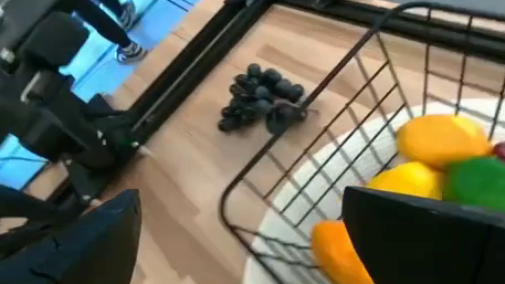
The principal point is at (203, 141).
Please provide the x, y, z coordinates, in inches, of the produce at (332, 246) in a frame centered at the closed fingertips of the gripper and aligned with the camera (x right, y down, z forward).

(3.3, 2.6, 6.8)

